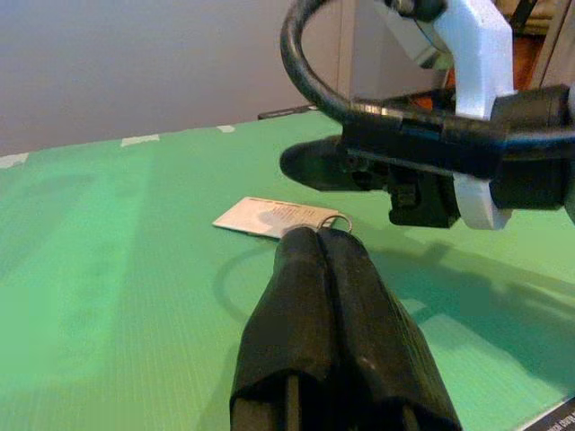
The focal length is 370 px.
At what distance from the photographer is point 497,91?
5.43 inches

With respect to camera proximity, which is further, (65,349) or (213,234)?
(213,234)

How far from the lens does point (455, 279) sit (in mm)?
236

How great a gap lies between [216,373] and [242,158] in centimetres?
25.9

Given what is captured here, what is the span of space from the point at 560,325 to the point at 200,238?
233 mm

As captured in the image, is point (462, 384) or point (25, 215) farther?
point (25, 215)

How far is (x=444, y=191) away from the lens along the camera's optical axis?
15.6 centimetres

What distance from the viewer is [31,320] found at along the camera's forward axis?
0.205 m

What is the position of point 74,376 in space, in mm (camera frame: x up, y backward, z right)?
(-78, -176, -106)

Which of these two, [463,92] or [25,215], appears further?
[25,215]

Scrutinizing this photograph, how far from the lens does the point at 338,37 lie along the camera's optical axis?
788 mm

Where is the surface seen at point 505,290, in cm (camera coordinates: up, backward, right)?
(-4.6, -22.9, 13.3)

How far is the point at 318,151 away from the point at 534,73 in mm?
720

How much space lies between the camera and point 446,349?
0.631ft

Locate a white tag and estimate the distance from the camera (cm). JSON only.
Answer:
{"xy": [269, 217], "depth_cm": 28.7}

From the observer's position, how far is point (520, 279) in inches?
9.33

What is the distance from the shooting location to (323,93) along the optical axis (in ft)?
0.342

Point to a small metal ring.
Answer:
(336, 221)
